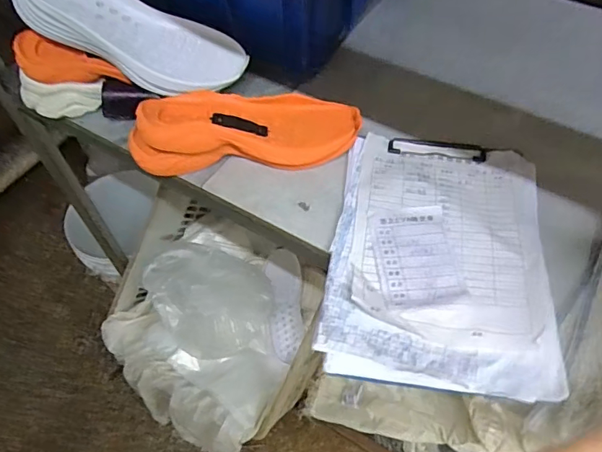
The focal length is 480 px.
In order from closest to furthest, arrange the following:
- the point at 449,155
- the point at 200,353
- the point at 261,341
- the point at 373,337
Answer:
the point at 373,337 < the point at 449,155 < the point at 200,353 < the point at 261,341

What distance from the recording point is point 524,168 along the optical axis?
0.572 meters

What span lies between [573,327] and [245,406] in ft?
2.495

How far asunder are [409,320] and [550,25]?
491 millimetres

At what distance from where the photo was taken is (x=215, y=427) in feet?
3.317

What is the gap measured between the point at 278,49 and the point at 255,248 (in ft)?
2.263

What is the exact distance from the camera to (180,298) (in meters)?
1.051

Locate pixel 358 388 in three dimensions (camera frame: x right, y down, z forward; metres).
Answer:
(0.153, 0.433, 1.270)

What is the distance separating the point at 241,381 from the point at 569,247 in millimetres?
806

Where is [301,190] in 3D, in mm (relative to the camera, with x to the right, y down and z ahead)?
(1, -41, 569)

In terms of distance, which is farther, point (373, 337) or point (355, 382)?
point (355, 382)

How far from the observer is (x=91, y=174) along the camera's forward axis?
1974mm

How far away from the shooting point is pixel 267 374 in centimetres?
113.0

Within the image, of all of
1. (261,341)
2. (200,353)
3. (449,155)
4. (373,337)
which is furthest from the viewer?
(261,341)

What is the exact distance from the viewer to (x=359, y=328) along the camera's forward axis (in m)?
0.454

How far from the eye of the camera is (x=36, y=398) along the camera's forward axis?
4.964 ft

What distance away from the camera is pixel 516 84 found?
663 mm

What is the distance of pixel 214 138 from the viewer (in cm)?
56.5

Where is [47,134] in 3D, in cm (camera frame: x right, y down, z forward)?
(-46.7, -16.9, 90.3)

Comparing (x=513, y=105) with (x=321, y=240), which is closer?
(x=321, y=240)

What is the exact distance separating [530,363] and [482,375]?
0.045 meters

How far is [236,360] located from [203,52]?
0.732 metres

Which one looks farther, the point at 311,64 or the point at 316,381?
the point at 316,381
